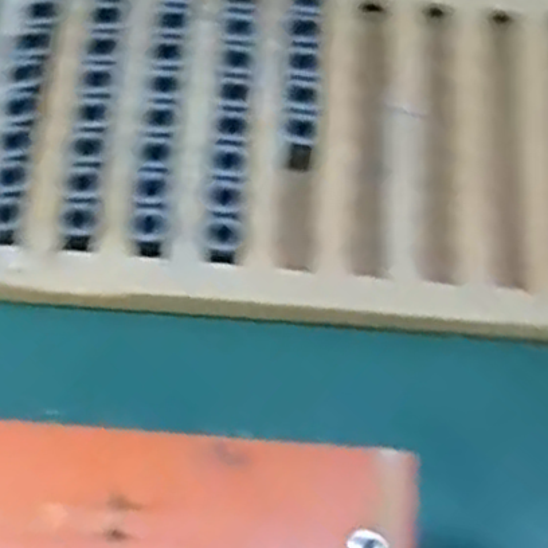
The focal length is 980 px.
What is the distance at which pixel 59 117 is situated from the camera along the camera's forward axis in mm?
432

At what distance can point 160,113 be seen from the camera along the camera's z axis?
43.8cm

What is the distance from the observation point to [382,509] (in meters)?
0.406

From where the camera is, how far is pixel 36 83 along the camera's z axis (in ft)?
1.439

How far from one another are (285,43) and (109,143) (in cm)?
9.7

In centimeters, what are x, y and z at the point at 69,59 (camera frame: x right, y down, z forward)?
(-9.5, -9.9, 44.4)

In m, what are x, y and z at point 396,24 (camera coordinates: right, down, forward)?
(0.059, -0.120, 0.471)

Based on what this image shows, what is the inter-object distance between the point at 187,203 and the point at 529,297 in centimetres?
15.4

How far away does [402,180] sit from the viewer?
0.442 m

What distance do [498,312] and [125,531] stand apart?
7.15 inches

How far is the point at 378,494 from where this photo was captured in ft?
1.338

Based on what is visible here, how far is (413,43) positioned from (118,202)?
16.3 centimetres

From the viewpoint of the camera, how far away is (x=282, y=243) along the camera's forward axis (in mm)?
423

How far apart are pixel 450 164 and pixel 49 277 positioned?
0.618 feet

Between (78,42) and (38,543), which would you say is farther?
(78,42)

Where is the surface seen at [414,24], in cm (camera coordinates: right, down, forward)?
(6.8, -12.1, 47.3)

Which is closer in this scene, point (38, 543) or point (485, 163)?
point (38, 543)

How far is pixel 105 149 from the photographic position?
429 mm

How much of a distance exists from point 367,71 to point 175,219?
0.117 m

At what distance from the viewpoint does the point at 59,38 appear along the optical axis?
449 millimetres
